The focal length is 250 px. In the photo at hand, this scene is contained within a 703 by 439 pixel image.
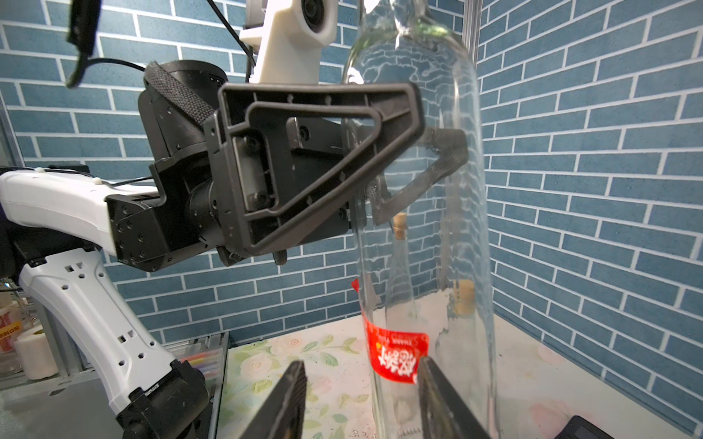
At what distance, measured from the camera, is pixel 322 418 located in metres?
0.433

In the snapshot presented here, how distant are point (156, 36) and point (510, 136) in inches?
33.14

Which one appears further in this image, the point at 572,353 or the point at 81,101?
the point at 572,353

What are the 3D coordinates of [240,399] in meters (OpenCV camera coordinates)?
(-0.218, 0.304, 0.468)

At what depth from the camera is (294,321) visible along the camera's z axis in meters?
0.716

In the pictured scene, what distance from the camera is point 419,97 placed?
79mm

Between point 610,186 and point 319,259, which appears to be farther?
point 319,259

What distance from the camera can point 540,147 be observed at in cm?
59.9

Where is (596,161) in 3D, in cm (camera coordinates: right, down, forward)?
(49.2, -12.7, 50.2)

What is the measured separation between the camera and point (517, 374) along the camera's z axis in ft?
1.718

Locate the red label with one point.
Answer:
[395, 360]

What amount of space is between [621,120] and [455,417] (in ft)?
2.178

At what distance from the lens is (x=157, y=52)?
49.1cm

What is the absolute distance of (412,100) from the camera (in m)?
0.078

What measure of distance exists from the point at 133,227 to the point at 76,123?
48.3cm

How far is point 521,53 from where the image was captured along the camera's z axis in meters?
0.619

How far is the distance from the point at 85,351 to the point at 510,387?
0.689 metres
